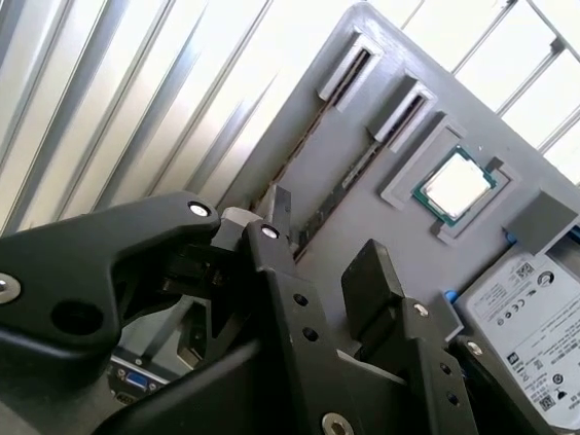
- What's the actual width across the square processor at (458, 184)? Measure in meters. Number only.
= 0.036
